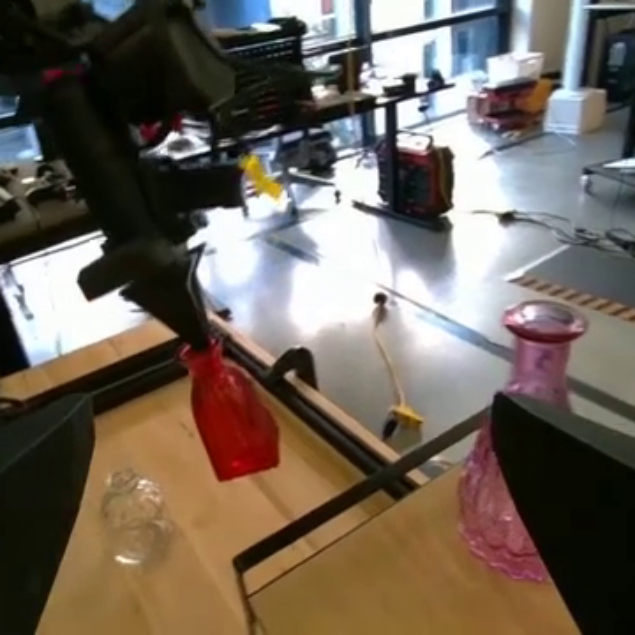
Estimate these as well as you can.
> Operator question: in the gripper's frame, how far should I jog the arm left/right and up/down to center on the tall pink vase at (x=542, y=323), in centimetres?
right by 12.3, then down by 3.7
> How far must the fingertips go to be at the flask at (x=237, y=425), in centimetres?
32.8
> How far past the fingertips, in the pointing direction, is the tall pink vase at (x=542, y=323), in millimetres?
142
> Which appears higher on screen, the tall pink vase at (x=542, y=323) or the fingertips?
the tall pink vase at (x=542, y=323)
